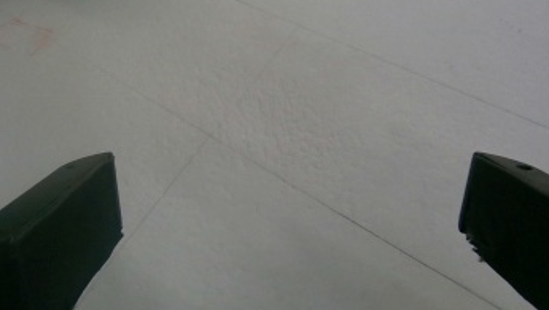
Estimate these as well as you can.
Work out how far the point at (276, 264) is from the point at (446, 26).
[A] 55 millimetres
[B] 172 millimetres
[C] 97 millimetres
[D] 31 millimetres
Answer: B
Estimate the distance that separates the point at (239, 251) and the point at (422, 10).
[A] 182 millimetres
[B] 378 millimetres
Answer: A
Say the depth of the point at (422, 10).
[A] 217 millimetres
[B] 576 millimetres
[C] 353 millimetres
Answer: A
